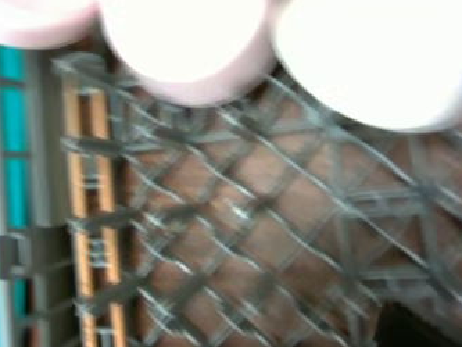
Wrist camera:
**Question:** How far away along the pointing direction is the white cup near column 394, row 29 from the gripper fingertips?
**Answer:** Estimated 14.7 centimetres.

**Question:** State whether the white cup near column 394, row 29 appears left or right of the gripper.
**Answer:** I'm going with right.

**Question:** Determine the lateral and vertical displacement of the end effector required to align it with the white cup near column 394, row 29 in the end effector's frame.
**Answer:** Move the gripper 10.7 centimetres to the right and 3.7 centimetres up.

